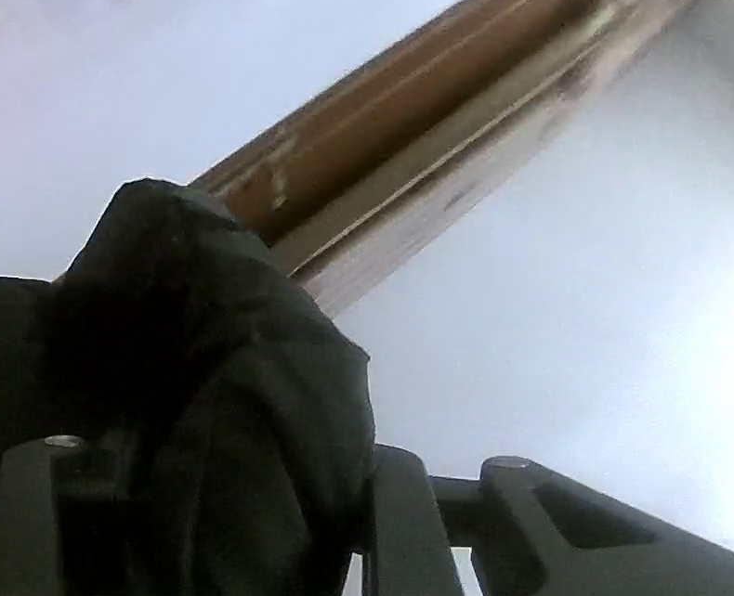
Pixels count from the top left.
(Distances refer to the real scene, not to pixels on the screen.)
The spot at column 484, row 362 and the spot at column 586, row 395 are 0.34 meters apart.
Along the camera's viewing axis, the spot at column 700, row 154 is 2.26 meters out.
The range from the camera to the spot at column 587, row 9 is 1.77 meters.
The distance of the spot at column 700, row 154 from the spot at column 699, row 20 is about 0.52 meters.
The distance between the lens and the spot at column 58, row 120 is 0.65 meters.
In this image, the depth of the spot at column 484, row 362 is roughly 2.03 meters.
